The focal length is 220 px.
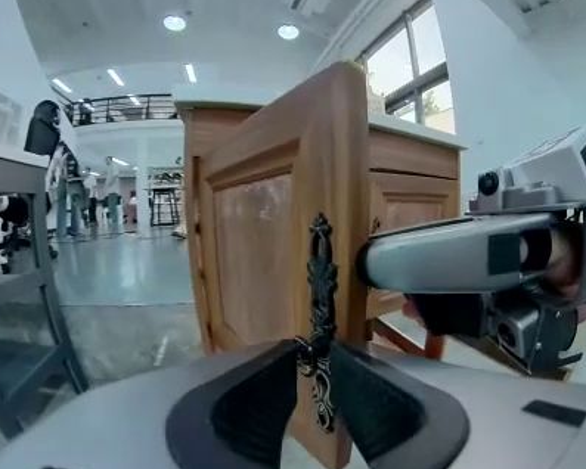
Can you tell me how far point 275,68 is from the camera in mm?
5876

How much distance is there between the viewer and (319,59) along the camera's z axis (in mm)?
5433

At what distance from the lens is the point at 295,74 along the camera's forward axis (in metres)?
6.09

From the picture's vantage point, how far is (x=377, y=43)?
13.497 ft

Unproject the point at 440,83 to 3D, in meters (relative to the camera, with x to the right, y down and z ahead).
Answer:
(2.442, -2.560, 2.857)

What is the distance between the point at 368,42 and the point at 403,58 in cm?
152.8

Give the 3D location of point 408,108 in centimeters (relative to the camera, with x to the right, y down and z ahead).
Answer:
(219.4, -245.3, 364.2)

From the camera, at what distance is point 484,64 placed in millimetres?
1849

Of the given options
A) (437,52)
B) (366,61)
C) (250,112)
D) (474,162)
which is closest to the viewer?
(250,112)

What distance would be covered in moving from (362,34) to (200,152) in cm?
627.2

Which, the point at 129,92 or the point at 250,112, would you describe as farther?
the point at 129,92

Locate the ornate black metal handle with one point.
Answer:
(319, 269)

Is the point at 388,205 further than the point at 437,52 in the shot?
No

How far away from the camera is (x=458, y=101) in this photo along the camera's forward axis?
2.38m

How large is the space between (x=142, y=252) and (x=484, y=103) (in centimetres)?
405.0

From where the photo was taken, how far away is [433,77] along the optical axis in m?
2.89

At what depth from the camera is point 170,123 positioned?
5319 mm

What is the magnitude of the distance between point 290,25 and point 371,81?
2.52 metres
